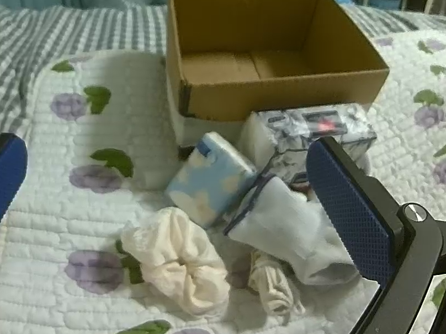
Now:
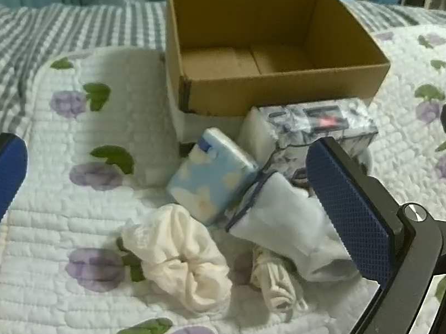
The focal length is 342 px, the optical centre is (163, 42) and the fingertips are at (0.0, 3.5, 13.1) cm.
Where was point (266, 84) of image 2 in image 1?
[265, 88]
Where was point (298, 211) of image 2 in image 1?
[296, 216]
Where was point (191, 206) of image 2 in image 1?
[190, 210]
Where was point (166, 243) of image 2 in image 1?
[165, 246]
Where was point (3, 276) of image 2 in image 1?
[2, 277]
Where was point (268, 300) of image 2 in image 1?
[266, 303]
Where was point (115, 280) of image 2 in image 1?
[114, 282]
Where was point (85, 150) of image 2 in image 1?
[85, 153]
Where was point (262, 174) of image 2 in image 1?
[261, 179]
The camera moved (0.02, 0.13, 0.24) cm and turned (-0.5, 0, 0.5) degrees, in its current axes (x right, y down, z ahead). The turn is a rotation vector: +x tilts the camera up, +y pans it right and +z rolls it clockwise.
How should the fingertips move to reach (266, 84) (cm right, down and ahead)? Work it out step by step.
In image 1: (265, 88)
Lens distortion: small
Without the rotation = (265, 88) rotated by (0.5, 0, -0.5) degrees = (265, 84)
Disparity in x = 265 − 266 = -1 px, too small to triangulate
Depth ≈ 27.4 cm
Right of the camera ≈ 8.6 cm
Down from the camera ≈ 3.5 cm
From the fingertips = (right, down, depth) − fingertips = (8.6, 3.5, 27.4) − (0.0, 3.5, 13.1) = (8.6, 0.0, 14.3) cm
Between the fingers? no
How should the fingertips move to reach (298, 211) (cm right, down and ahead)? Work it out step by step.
In image 1: (296, 216)
Lens distortion: too large to triangulate
Depth ≈ 21.1 cm
Right of the camera ≈ 9.8 cm
Down from the camera ≈ 12.3 cm
From the fingertips = (right, down, depth) − fingertips = (9.8, 12.3, 21.1) − (0.0, 3.5, 13.1) = (9.8, 8.8, 8.0) cm
Between the fingers? no
